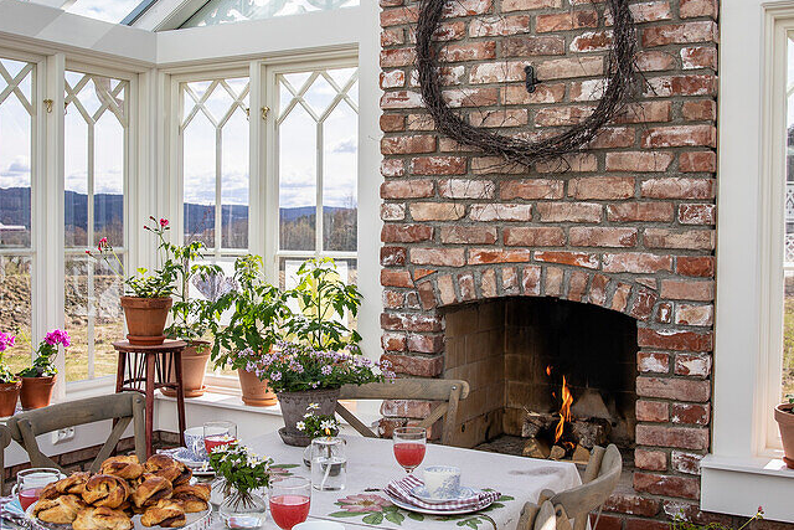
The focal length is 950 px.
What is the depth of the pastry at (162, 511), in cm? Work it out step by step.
Endpoints: (140, 515), (185, 515)
Actual size ≈ 7.7 cm
Apparent size = 185 − 140 = 45 px
Distance from the camera = focal length × actual size ÷ apparent size = 950 × 7.7 ÷ 45 = 162.6 cm
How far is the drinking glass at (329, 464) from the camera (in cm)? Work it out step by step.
Endpoints: (328, 438), (328, 490)
Actual size ≈ 12.3 cm
Apparent size = 490 − 438 = 52 px
Distance from the camera = focal length × actual size ÷ apparent size = 950 × 12.3 ÷ 52 = 224.7 cm
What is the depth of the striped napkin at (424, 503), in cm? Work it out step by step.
Endpoints: (384, 489), (492, 504)
Actual size ≈ 24.6 cm
Apparent size = √((492 − 384)² + (504 − 489)²) = 109 px
Distance from the camera = focal length × actual size ÷ apparent size = 950 × 24.6 ÷ 109 = 214.4 cm
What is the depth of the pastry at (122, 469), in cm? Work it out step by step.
Endpoints: (100, 471), (144, 467)
Actual size ≈ 8.3 cm
Apparent size = √((144 − 100)² + (471 − 467)²) = 44 px
Distance from the camera = focal length × actual size ÷ apparent size = 950 × 8.3 ÷ 44 = 179.2 cm
